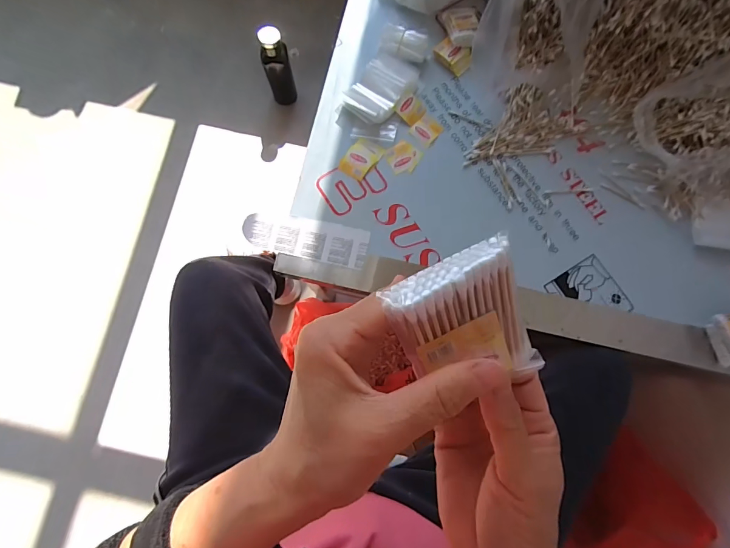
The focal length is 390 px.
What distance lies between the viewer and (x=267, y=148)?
1098 mm

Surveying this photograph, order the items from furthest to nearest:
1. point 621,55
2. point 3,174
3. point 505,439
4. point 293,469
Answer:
point 3,174, point 621,55, point 505,439, point 293,469

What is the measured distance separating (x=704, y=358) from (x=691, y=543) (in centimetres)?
36.6

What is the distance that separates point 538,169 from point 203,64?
39.57 inches

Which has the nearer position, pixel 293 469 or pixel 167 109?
pixel 293 469

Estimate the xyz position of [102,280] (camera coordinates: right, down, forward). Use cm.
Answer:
(-120.6, 2.9, 178.9)

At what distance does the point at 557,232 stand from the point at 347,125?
352mm

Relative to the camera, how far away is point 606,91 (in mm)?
609

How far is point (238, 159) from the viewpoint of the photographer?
1099mm

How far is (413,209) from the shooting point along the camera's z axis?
58.2cm

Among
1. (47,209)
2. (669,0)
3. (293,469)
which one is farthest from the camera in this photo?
(47,209)

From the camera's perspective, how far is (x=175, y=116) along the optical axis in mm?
1116

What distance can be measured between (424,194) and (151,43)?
1.082 m

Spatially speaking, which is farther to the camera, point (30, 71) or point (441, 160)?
point (30, 71)

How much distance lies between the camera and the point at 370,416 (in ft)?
0.533

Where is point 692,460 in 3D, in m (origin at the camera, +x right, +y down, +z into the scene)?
(0.597, 0.340, 0.710)

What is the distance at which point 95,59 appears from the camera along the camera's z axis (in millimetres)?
1165

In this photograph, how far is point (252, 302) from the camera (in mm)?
593

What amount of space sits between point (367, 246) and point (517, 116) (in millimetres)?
304

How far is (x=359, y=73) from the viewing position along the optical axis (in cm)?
62.0

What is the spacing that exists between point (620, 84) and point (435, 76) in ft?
0.940

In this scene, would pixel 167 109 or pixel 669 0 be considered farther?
pixel 167 109

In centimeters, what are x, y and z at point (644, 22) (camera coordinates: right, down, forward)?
(39.1, -35.1, 54.4)
